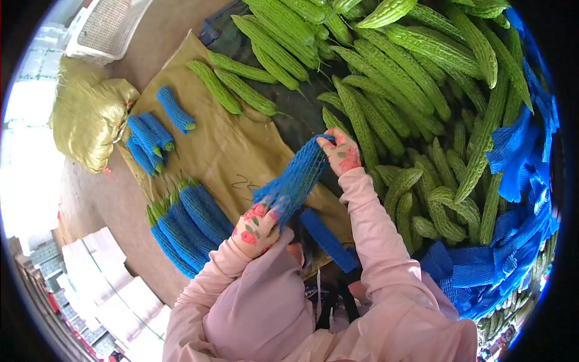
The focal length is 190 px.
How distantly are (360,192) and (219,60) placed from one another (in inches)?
21.46

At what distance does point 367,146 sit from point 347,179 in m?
0.193

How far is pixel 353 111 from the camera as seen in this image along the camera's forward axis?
0.442m

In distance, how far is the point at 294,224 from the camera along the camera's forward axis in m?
0.511

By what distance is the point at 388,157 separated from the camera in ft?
1.656

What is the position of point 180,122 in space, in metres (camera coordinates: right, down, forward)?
(-0.347, -0.182, 0.550)

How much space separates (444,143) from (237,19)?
2.426ft

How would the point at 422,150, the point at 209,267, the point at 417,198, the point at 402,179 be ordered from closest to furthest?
the point at 209,267 → the point at 402,179 → the point at 417,198 → the point at 422,150

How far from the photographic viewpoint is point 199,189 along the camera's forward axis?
582 mm

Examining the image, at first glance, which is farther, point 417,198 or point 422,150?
point 422,150

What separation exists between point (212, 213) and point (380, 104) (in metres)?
0.615

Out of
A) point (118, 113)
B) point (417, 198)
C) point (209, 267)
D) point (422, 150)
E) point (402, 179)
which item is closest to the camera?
point (209, 267)

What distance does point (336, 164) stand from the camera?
0.356 metres

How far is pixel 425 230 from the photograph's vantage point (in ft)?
1.100

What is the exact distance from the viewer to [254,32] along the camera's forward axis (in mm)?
410

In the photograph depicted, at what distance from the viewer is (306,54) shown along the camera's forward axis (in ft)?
1.365

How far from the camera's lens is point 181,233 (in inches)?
19.59

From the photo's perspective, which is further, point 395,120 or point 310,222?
point 310,222

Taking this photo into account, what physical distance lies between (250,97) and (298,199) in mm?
345

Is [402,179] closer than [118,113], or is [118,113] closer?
[402,179]

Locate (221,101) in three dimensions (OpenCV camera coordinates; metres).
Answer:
(-0.192, -0.234, 0.536)

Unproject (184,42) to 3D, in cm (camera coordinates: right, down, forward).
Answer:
(-38.1, -51.9, 50.8)

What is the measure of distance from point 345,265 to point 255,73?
0.653 metres
